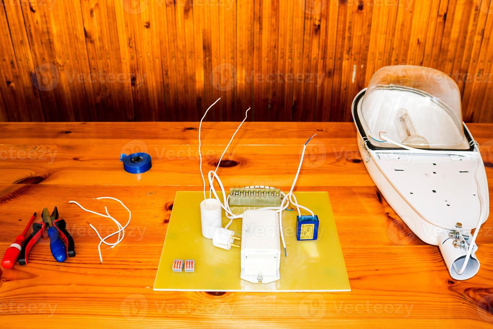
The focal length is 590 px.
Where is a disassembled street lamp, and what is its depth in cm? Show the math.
Location: (424, 158)
Edge pixels: (386, 67), (473, 276)
Size in the image = √((473 − 386)² + (276 − 67)²) = 226 px
Physical size ≈ 48.0 cm
Distance = focal length × physical size / size in the image = 590 × 48.0 / 226 = 125.3 cm
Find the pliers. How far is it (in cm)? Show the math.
Location: (52, 235)
Edge pixels: (18, 256), (66, 226)
Size in the image = √((66 − 18)² + (256 − 226)²) = 57 px
Physical size ≈ 10.6 cm
Distance = focal length × physical size / size in the image = 590 × 10.6 / 57 = 109.7 cm
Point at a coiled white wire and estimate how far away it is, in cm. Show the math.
Location: (108, 216)
Edge pixels: (96, 197), (116, 245)
Size in the image = √((116 − 96)² + (245 − 197)²) = 52 px
Physical size ≈ 10.0 cm
Distance = focal length × physical size / size in the image = 590 × 10.0 / 52 = 113.5 cm
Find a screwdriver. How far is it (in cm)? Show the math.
Location: (54, 239)
Edge pixels: (44, 208), (62, 261)
Size in the image = √((62 − 44)² + (261 − 208)²) = 56 px
Physical size ≈ 10.2 cm
Distance = focal length × physical size / size in the image = 590 × 10.2 / 56 = 107.5 cm
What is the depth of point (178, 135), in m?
1.52
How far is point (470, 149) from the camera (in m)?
1.26
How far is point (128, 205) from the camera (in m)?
1.22
